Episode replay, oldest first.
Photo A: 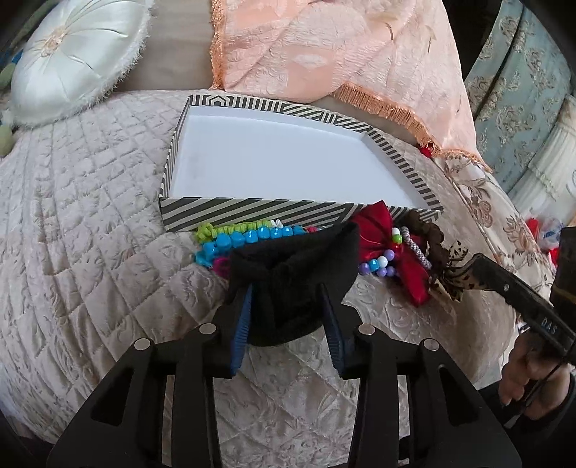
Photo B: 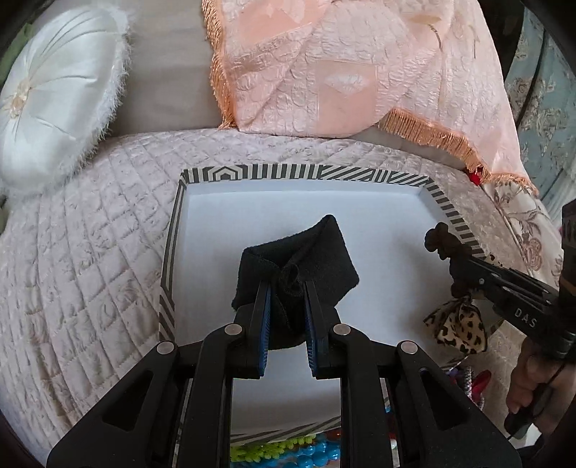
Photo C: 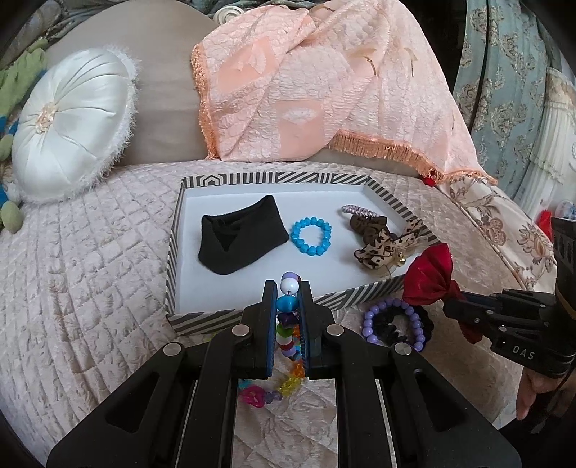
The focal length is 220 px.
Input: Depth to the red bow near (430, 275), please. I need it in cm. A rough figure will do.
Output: 16cm
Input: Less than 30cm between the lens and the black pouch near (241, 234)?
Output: yes
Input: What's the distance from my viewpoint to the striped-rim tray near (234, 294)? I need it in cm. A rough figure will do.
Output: 20cm
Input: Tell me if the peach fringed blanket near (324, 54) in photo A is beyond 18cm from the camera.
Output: yes
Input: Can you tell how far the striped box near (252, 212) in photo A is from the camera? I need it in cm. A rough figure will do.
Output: 16cm
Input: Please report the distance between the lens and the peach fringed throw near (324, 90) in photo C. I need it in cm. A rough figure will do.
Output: 41cm
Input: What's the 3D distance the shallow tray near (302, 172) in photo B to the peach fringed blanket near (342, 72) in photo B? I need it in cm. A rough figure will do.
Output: 21cm
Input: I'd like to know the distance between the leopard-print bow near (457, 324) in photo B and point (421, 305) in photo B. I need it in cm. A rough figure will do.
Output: 5cm
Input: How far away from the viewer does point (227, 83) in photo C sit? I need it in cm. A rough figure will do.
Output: 36cm
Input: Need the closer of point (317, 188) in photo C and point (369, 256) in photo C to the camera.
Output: point (369, 256) in photo C
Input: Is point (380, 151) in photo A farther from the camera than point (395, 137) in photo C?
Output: no
